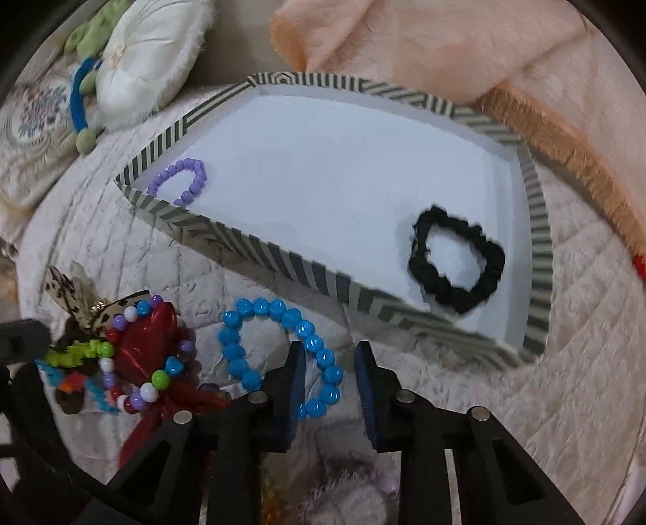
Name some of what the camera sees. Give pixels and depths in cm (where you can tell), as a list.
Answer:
- peach blanket (444,49)
- bedspread (565,384)
- blue bead bracelet (283,355)
- box (283,250): 10.3 cm

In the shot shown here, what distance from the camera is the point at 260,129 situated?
0.21 meters

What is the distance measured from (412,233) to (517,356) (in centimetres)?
9.6

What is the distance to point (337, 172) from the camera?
0.17 metres

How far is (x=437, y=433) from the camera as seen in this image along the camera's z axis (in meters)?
0.06

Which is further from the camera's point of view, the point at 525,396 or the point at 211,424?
the point at 525,396

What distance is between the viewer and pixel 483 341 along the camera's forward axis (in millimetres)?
87

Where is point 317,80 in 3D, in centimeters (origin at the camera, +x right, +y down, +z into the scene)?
(-0.8, -23.9, 21.5)

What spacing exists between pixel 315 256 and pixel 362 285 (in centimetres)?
5.4

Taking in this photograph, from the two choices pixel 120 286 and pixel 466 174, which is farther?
pixel 466 174

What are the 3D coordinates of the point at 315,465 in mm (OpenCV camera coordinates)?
(-5, 85, 96)

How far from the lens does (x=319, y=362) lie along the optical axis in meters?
0.12

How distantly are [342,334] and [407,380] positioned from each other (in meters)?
0.04

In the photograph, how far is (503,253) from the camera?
0.12 meters

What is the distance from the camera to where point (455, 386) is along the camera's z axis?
11.0 cm

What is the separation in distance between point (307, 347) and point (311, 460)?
0.06 metres

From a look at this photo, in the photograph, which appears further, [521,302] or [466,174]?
[466,174]

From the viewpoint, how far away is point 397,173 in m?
0.17
